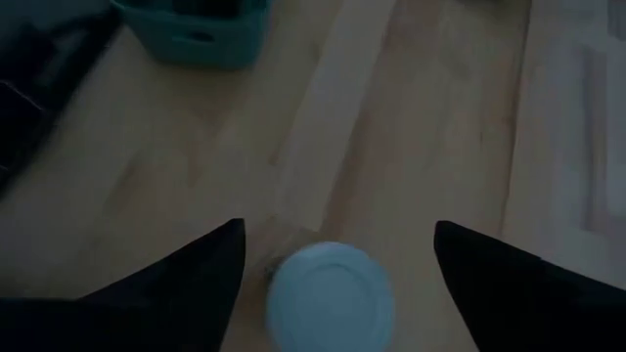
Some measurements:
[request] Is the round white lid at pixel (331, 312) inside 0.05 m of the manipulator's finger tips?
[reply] yes
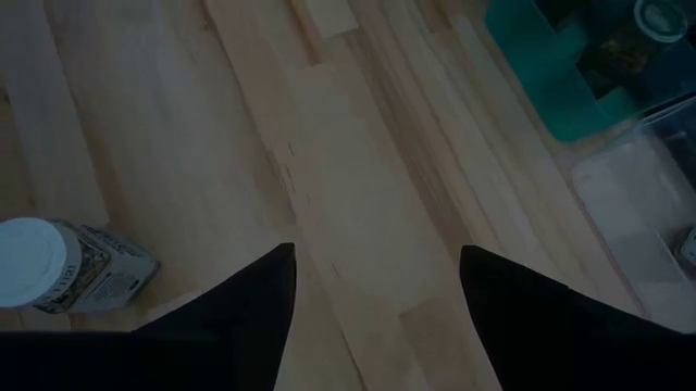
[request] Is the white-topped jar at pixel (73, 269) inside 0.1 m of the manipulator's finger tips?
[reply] no
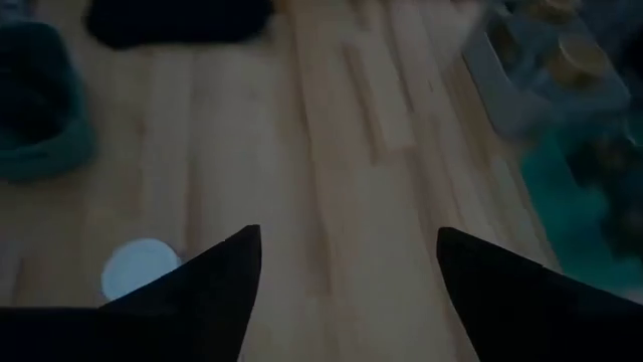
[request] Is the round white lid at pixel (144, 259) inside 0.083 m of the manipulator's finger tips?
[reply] no
